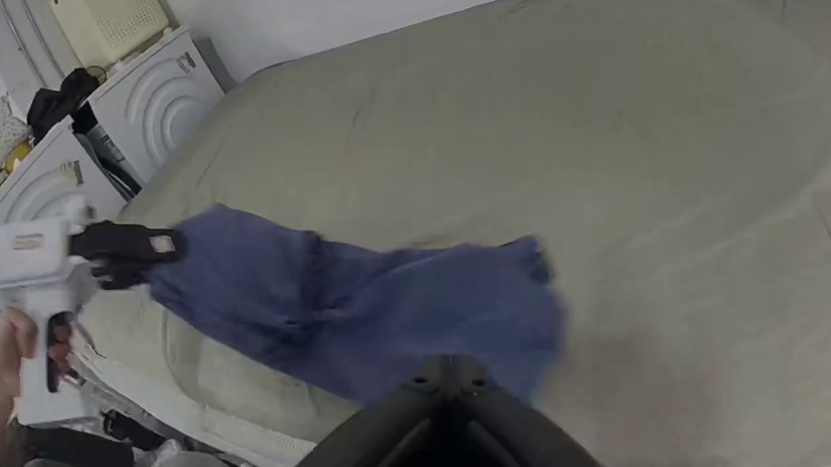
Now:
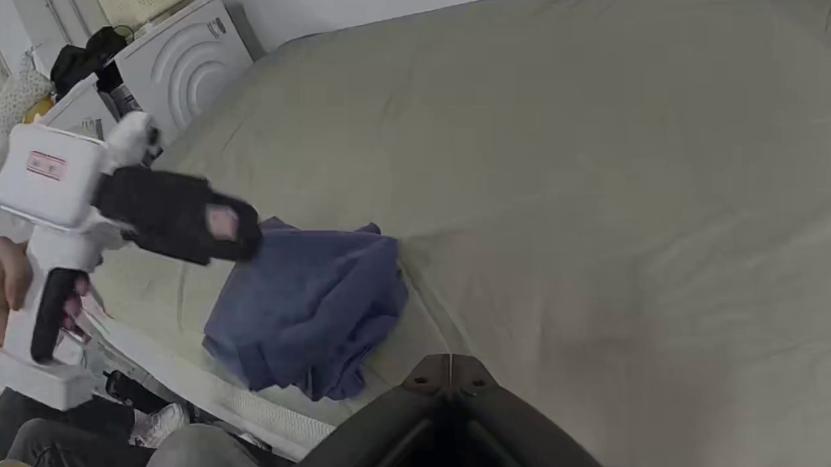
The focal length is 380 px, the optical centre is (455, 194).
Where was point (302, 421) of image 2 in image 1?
[293, 443]
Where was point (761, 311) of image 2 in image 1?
[734, 293]
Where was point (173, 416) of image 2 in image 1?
[171, 450]
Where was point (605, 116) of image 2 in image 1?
[565, 119]
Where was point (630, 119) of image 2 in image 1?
[590, 119]
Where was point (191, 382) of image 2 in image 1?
[185, 414]
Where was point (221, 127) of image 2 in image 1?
[197, 162]
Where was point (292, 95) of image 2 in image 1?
[263, 125]
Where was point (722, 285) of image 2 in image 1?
[692, 272]
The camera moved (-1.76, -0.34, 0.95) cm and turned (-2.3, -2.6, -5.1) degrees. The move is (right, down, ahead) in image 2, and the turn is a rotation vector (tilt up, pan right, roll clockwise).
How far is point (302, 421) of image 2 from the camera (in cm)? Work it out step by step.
Match in image 1: (293, 443)
Lens distortion: too large to triangulate
Estimated depth ≈ 30.4 cm
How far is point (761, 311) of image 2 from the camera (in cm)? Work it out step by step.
Match in image 1: (734, 293)
Lens distortion: too large to triangulate
Estimated depth ≈ 23.9 cm
